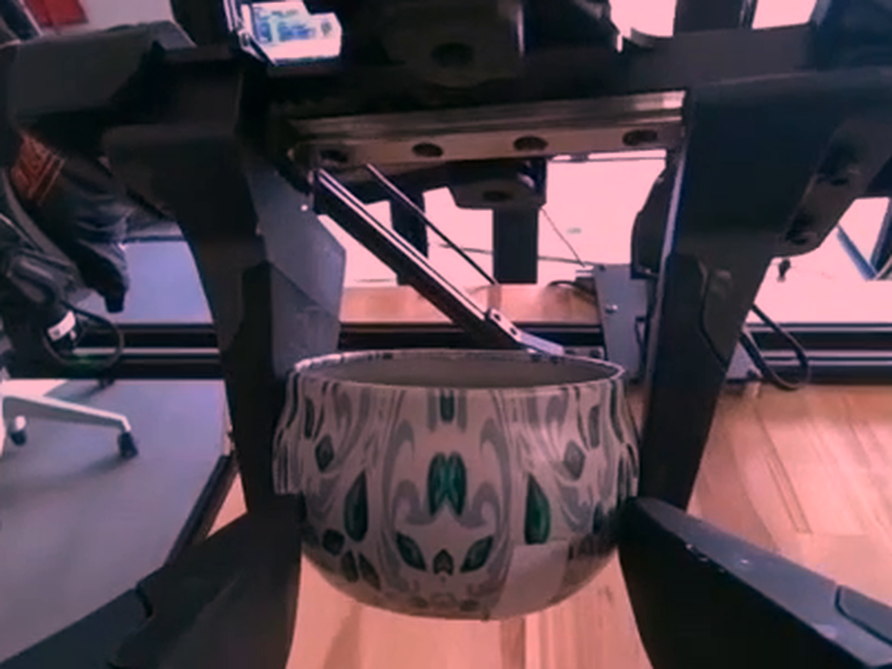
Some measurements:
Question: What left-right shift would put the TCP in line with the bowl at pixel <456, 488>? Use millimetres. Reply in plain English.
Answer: About 4mm to the left.

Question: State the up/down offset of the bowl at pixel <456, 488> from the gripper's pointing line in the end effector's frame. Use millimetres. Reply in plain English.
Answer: A correction of 12mm up.

